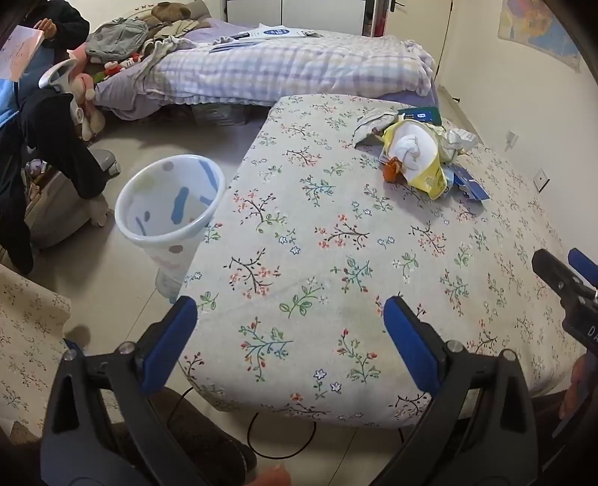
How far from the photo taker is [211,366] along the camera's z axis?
16.8cm

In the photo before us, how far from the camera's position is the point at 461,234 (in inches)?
9.99

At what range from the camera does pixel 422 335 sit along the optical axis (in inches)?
2.91

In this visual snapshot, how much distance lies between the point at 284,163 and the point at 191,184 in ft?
0.648

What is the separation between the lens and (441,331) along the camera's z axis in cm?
18.1

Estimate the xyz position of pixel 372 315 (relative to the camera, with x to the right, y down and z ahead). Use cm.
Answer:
(7.7, 7.4, 19.6)

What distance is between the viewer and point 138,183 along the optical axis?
328 mm

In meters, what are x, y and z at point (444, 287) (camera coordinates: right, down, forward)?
(0.172, 0.057, 0.211)

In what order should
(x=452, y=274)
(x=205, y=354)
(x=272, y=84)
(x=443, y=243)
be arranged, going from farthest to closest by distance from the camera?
(x=272, y=84) > (x=443, y=243) > (x=452, y=274) > (x=205, y=354)

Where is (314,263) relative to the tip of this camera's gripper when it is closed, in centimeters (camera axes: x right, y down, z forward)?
(2.4, -0.7, 9.7)

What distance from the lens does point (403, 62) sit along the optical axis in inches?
15.97

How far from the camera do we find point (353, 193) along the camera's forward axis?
0.947 ft

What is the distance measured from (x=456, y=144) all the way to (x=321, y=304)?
0.978ft

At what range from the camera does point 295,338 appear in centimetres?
18.4

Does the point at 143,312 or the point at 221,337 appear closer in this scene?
the point at 221,337

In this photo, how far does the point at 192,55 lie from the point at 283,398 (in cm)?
100.1

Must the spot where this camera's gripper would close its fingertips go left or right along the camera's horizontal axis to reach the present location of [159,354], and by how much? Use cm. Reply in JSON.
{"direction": "left", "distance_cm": 4.6}

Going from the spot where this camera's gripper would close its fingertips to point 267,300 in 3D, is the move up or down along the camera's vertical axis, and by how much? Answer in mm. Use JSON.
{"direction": "down", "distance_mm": 24}

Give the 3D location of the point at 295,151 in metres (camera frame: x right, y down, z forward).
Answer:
(0.009, -0.131, 0.341)

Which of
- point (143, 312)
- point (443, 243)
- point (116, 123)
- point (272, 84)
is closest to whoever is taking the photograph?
point (443, 243)

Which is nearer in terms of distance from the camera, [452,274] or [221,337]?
[221,337]

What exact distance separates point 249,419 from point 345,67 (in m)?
0.870

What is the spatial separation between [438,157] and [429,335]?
0.230m

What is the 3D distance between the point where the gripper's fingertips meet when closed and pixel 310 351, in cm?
8.0

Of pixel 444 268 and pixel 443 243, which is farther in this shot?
pixel 443 243

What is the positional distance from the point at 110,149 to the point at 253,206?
1.265 meters

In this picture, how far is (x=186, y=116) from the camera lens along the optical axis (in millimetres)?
1053
